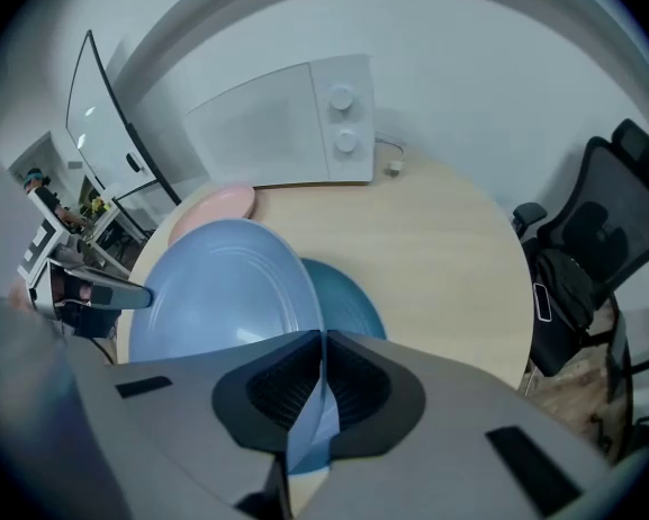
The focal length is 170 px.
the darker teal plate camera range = 21.9 centimeters.
